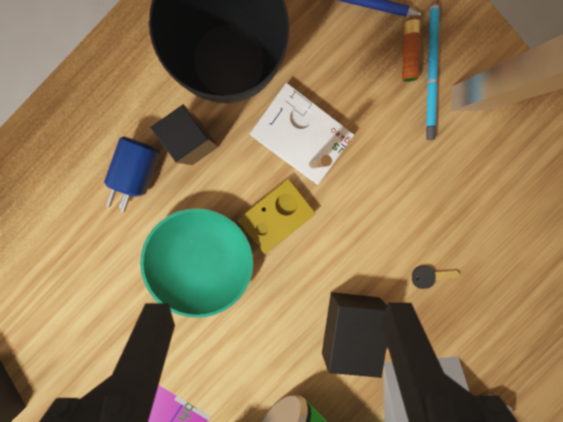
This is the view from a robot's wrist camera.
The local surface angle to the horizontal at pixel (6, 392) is 90°.
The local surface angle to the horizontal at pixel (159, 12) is 86°.
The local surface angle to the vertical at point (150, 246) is 33°.
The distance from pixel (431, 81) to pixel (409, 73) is 25 mm.
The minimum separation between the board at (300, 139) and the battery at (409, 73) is 68 mm.
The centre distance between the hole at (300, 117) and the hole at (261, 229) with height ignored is 107 mm.
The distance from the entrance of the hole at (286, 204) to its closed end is 6 mm.
